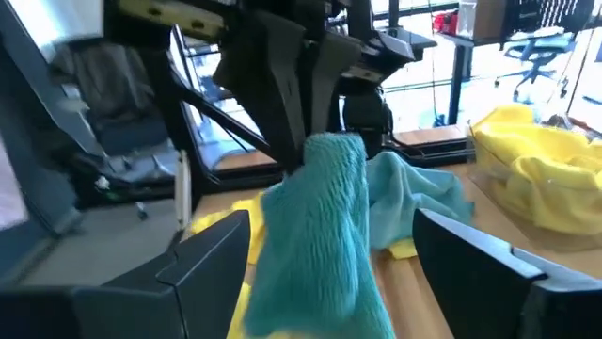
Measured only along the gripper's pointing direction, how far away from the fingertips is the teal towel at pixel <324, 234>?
1.0 cm
